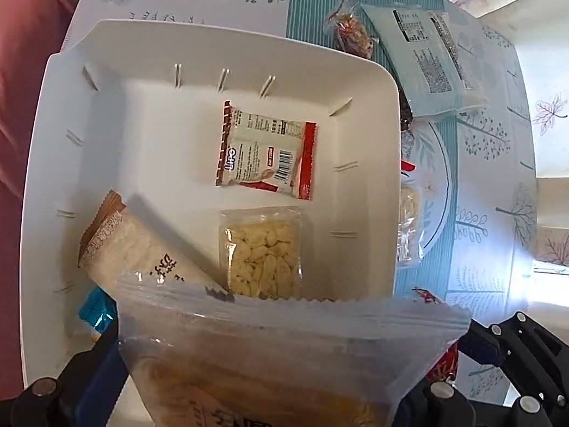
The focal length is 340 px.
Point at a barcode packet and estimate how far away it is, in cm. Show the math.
Pixel: (266, 156)
Endpoints: (261, 188), (272, 118)
Apparent size = √((272 − 261)² + (188 − 118)²) = 71 px
Physical size ≈ 5.9 cm
Distance from the camera = focal length × physical size / apparent size = 340 × 5.9 / 71 = 28.3 cm
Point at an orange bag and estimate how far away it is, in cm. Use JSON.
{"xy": [269, 415], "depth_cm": 7.7}
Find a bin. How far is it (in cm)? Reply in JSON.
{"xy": [372, 94], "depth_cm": 23.2}
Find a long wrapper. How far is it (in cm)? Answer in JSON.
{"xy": [138, 246], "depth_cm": 23.2}
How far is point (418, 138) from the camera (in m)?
0.317
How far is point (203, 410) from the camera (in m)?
0.084
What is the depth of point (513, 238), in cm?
35.7
